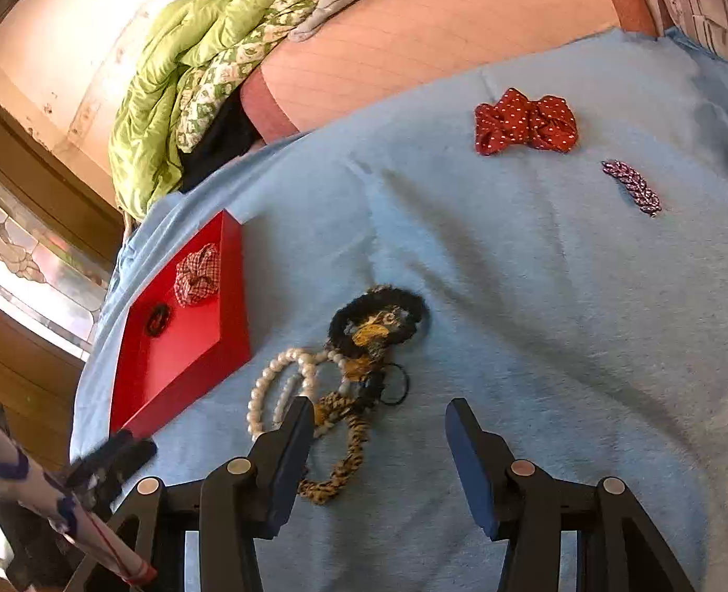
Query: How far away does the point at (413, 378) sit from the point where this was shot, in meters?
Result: The camera is 0.170 m from the point at (413, 378).
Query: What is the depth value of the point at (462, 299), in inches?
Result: Maybe 7.1 in.
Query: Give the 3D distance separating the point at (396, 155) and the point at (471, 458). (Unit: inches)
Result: The distance is about 11.7 in.
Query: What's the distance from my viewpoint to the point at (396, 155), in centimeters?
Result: Looks like 30.7 cm.
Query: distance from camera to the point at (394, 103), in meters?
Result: 0.405 m or so.
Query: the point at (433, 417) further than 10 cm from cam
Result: Yes.
